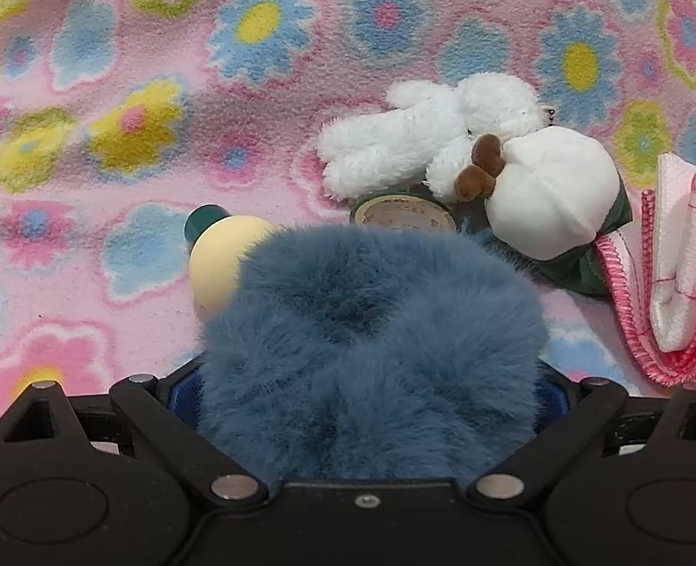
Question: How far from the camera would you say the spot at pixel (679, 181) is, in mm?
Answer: The camera sees the spot at pixel (679, 181) at a depth of 124 mm.

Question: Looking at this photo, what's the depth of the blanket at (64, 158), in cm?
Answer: The blanket at (64, 158) sits 19.6 cm from the camera.

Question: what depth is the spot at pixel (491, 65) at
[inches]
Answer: The distance between the lens and the spot at pixel (491, 65) is 8.7 in.

